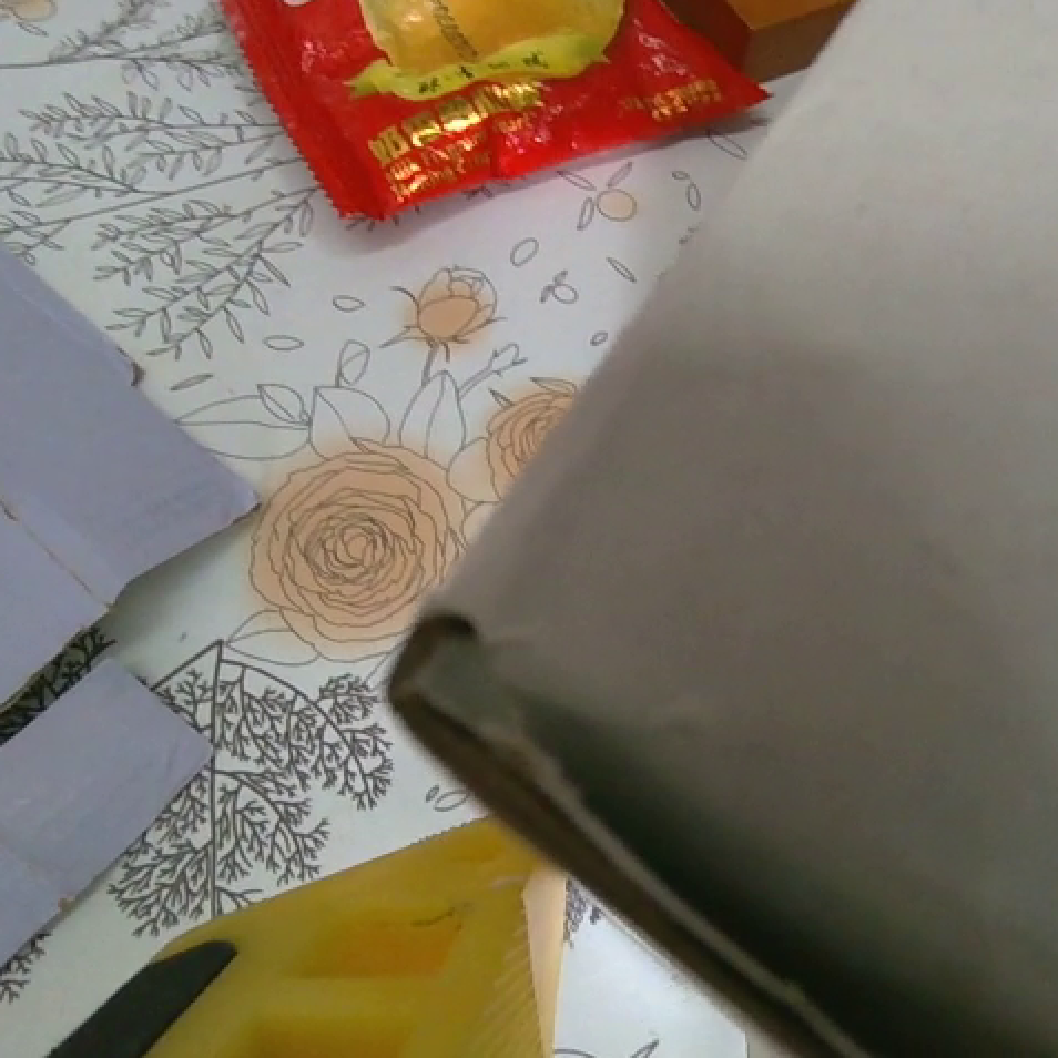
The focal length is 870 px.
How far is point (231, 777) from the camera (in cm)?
14.3
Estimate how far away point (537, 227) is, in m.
0.20
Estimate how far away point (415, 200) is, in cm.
18.2
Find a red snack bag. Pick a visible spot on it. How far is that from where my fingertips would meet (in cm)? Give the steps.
Where the fingertips would meet: pixel (667, 843), depth ~ 9.4 cm
Red snack bag: pixel (413, 98), depth ~ 18.5 cm
Ahead = object depth - fingertip depth = 18.5 - 9.4 = 9.1 cm
Right of the fingertips ~ -5.3 cm
Down from the fingertips ~ -12.7 cm
Straight-line distance = sqrt(ahead**2 + right**2 + down**2) = sqrt(9.1**2 + (-5.3)**2 + (-12.7)**2) = 16.5 cm
